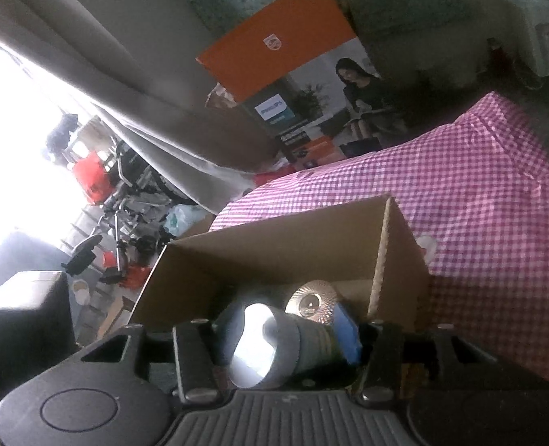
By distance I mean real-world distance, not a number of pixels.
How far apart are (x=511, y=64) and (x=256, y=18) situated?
1.139 meters

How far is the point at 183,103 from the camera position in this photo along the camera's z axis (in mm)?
1158

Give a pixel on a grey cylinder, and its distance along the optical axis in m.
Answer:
(276, 348), 0.124 m

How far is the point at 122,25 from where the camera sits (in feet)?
3.108

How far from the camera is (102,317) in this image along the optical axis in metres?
1.914

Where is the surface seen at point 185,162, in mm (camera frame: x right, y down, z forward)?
(-399, -271, 1289)

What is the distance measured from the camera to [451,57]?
1081 millimetres

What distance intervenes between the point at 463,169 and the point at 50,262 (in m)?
2.300

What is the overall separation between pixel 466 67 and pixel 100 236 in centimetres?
219.1

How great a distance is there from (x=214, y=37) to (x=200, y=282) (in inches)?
57.73

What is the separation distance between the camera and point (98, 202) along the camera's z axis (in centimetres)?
165.1

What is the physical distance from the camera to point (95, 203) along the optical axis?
1.640 m

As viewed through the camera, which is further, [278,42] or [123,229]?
[123,229]

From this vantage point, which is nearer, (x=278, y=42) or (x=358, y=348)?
(x=358, y=348)

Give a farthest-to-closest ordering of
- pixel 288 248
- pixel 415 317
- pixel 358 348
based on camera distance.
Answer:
pixel 288 248 > pixel 415 317 > pixel 358 348

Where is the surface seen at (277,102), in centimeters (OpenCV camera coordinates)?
(0.6, -37.9, 89.4)

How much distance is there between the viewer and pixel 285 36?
0.721 meters

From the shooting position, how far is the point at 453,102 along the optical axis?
1082 millimetres
